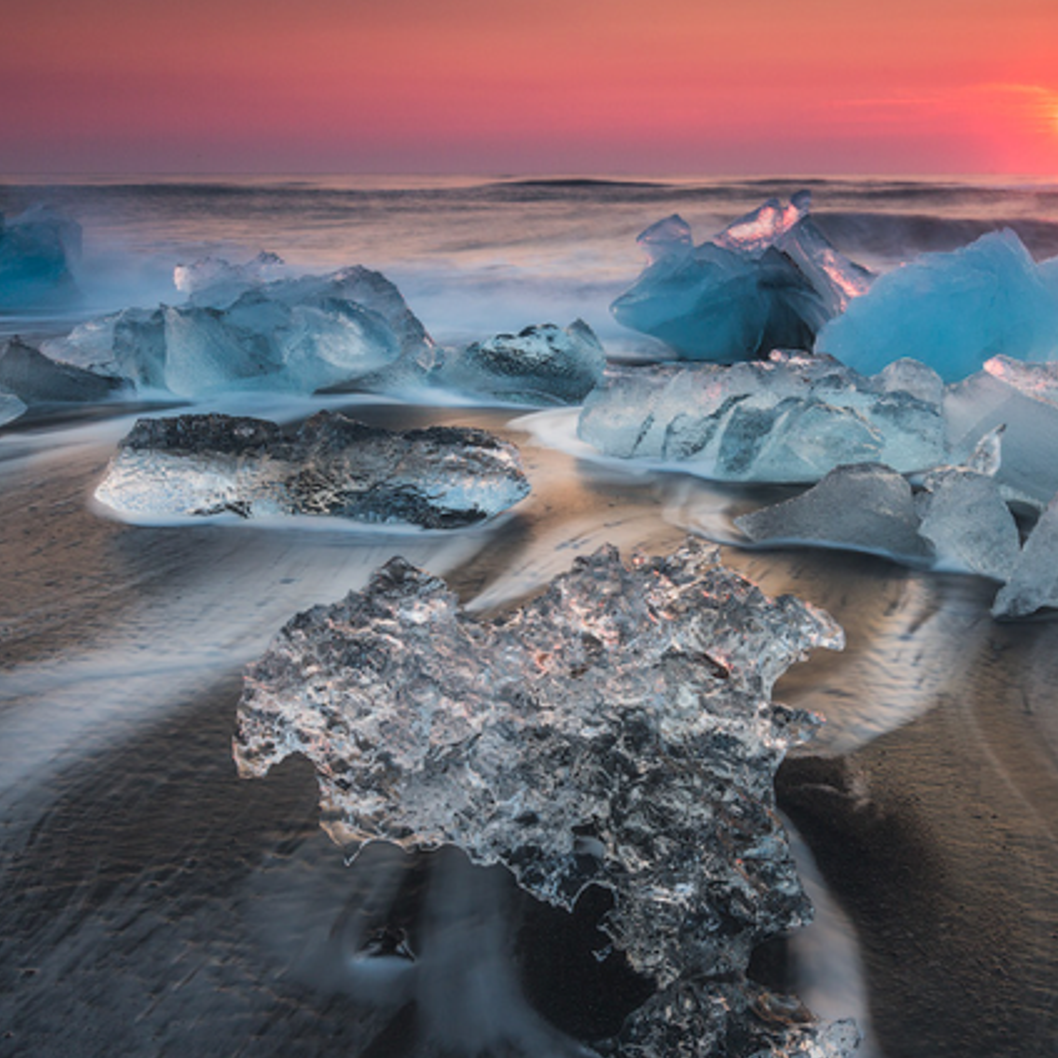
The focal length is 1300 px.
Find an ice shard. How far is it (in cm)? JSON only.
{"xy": [585, 779], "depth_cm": 127.0}
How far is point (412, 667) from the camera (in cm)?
127.8
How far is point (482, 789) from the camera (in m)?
1.268
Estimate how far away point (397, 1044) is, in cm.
111.3
